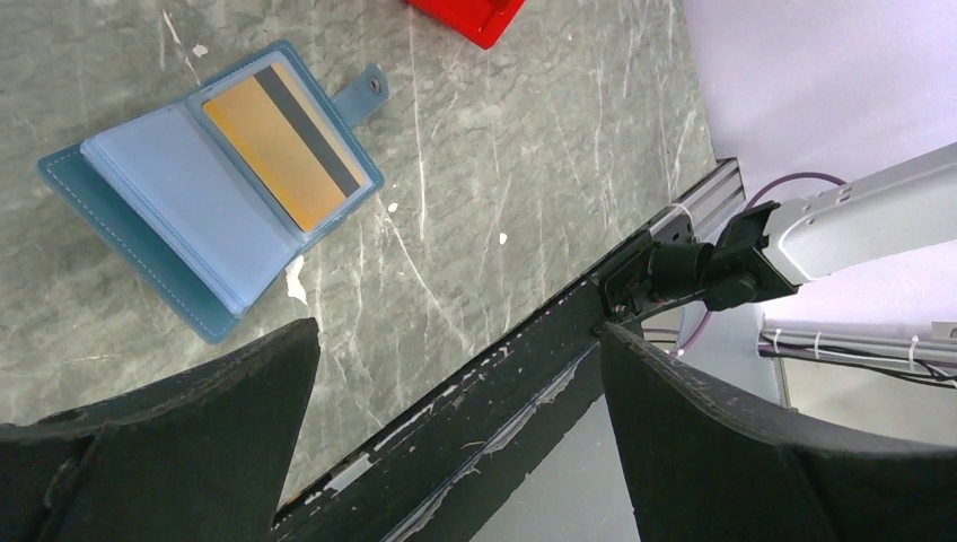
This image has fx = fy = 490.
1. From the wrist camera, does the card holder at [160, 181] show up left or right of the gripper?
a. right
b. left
b.
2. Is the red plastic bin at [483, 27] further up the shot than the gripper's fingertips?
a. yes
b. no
a.
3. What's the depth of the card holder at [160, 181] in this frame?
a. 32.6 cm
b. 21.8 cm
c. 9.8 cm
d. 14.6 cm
b.
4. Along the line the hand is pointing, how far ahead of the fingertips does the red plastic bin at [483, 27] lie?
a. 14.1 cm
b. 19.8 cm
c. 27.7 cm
c.
